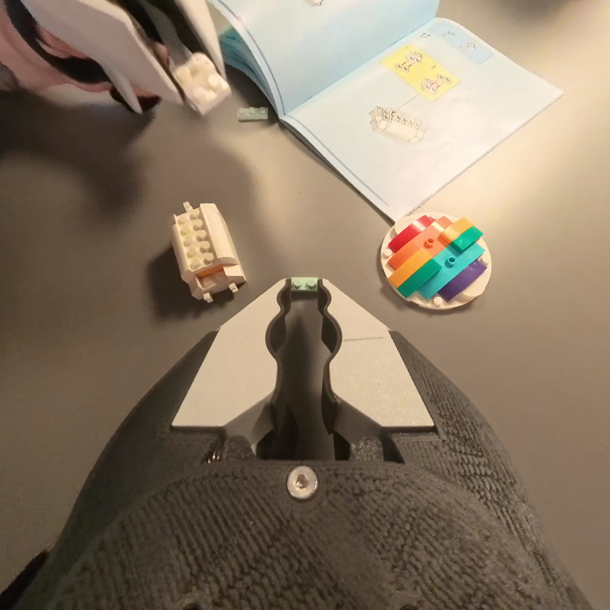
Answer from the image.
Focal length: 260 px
Operator: Could you estimate how far the small pale green plate at (x=304, y=284) is from the camera? A rough figure will do.
Robot: 15 centimeters
Operator: Is the white brick assembly at (x=206, y=252) less than 10 centimeters away from where the picture was taken? Write 1 for yes and 0 for no.
Robot: 0
Operator: Range to the open instruction booklet at (x=396, y=99)? A rough figure will do.
Robot: 20 centimeters
